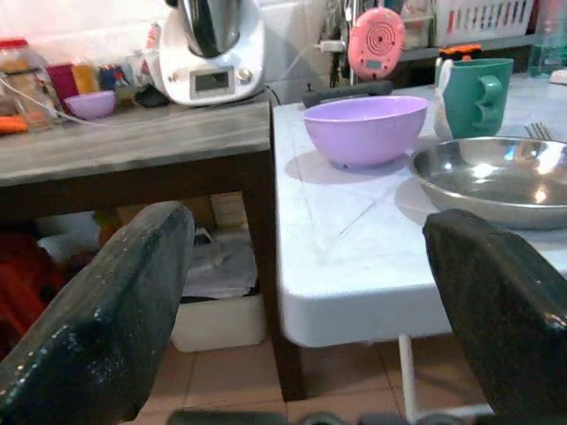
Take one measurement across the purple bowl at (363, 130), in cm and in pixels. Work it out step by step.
Real size ≈ 12.0 cm
Opposite edges: (309, 134), (422, 127)
Size in the image = √((422 - 309)² + (134 - 127)²) = 113 px
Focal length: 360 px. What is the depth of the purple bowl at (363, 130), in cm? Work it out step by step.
Depth = focal length × real size / size in the image = 360 × 12.0 / 113 = 38.2 cm
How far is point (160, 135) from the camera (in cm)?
74.0
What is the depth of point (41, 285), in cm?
92.3
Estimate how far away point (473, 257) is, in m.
0.08
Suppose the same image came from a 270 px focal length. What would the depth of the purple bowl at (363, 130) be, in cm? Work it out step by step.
Depth = focal length × real size / size in the image = 270 × 12.0 / 113 = 28.7 cm
